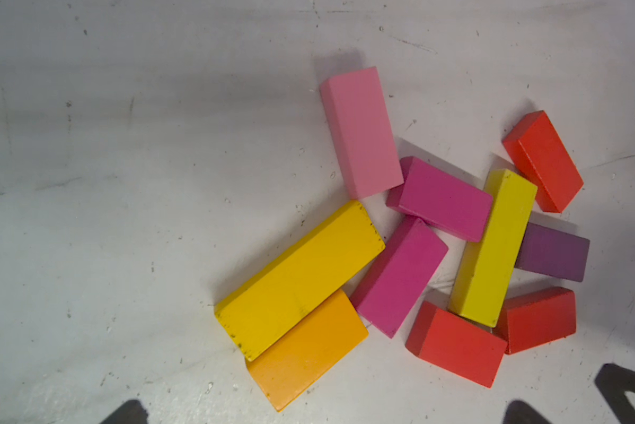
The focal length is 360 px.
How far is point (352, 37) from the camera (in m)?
0.194
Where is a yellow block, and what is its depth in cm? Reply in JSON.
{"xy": [279, 296], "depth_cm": 17.5}
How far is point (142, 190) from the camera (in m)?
0.166
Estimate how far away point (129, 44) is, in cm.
16.1
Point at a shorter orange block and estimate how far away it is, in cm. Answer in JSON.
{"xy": [285, 370], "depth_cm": 17.8}
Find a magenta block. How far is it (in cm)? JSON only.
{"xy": [395, 281], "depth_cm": 19.6}
